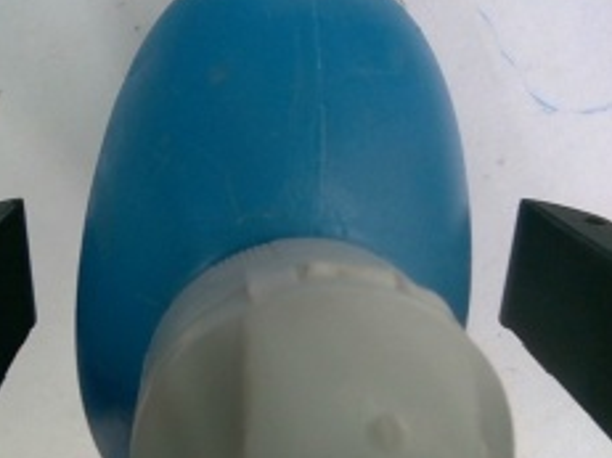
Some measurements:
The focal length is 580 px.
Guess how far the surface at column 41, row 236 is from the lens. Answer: 8.7 inches from the camera.
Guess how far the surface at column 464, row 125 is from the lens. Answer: 9.7 inches from the camera.
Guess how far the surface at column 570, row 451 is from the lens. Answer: 11.6 inches from the camera.
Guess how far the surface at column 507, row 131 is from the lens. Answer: 9.8 inches from the camera.
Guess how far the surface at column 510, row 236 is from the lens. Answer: 10.3 inches from the camera.
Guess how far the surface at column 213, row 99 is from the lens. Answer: 2.7 inches from the camera.
